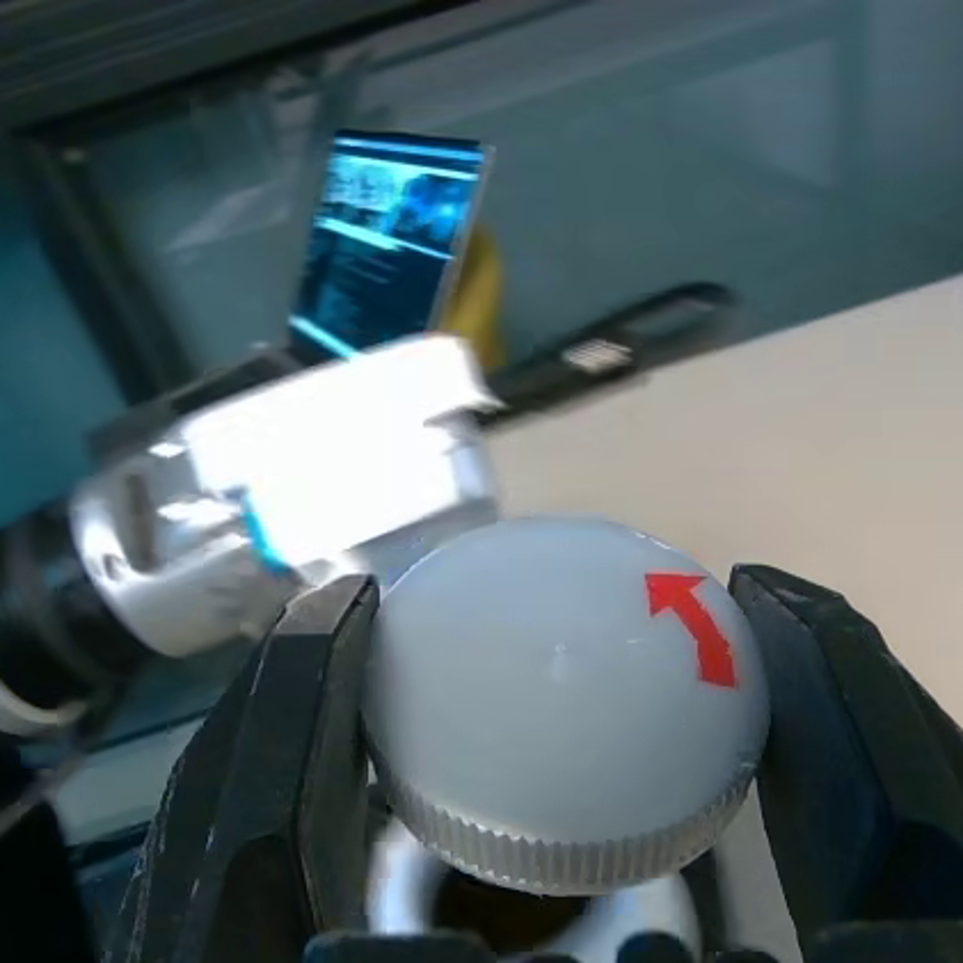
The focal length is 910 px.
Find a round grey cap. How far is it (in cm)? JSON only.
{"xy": [552, 673], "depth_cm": 10.6}
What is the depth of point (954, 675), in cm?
37.1
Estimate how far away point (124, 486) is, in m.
0.24
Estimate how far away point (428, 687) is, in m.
0.11
